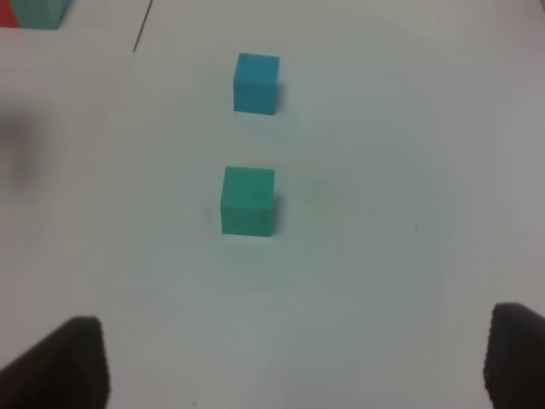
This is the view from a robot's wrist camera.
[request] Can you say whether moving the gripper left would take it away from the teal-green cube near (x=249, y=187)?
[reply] no
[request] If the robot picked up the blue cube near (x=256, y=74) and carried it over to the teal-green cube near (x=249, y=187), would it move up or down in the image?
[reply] down
